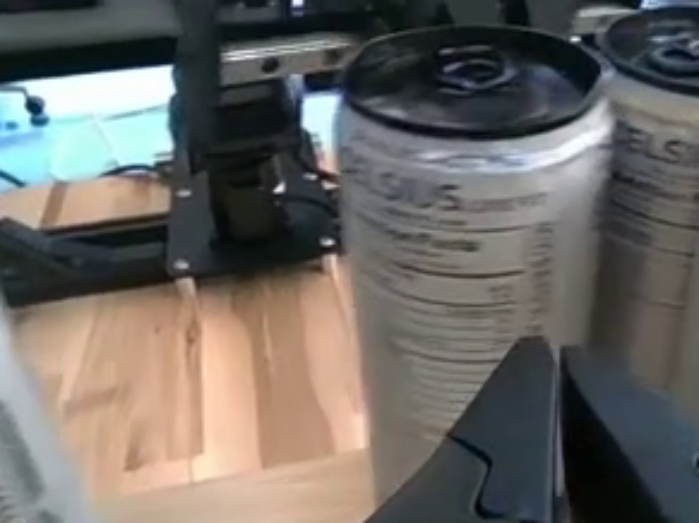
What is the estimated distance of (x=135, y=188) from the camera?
2.479ft

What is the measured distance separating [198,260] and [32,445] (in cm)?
44.4

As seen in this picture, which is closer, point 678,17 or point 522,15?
point 678,17

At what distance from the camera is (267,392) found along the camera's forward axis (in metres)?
0.522

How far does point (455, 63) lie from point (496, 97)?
16 mm

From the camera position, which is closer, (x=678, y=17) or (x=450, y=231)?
(x=450, y=231)

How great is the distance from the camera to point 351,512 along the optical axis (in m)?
0.262

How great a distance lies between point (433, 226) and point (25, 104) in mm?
3201

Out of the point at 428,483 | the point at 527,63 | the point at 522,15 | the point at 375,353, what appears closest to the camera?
the point at 428,483

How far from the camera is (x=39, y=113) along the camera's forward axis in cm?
299.7

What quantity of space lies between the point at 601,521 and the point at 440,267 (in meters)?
0.079

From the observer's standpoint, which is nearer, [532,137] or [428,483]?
[428,483]

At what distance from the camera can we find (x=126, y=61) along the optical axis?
97.2cm

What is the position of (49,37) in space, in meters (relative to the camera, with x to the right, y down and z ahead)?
(-0.332, -0.256, 0.950)

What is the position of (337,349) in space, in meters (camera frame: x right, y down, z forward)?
(-0.005, 0.060, 0.549)

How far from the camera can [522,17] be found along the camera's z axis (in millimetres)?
246

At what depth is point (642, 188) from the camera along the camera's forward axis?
15.9 cm

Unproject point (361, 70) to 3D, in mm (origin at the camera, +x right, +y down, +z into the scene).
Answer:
(3, -39, 158)

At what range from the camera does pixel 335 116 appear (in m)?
0.159

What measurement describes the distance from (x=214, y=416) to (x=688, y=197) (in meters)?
0.401

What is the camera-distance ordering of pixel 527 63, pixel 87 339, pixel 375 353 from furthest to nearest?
pixel 87 339, pixel 375 353, pixel 527 63

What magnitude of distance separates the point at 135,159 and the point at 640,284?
2.606 metres

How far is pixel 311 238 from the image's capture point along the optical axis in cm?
62.5
